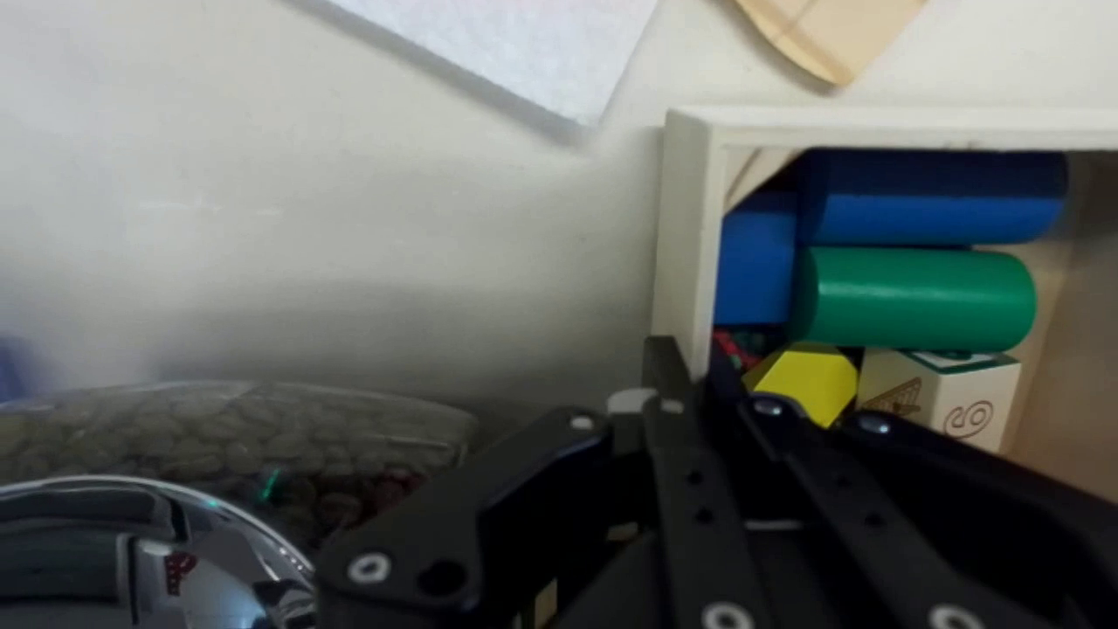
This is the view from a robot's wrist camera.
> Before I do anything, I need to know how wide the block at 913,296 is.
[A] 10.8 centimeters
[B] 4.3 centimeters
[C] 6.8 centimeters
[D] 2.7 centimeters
D
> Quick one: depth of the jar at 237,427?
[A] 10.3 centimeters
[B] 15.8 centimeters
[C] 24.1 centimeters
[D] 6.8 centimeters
B
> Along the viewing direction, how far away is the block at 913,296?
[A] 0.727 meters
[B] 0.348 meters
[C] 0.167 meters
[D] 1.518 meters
C
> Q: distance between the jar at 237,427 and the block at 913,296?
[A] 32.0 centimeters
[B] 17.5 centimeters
B
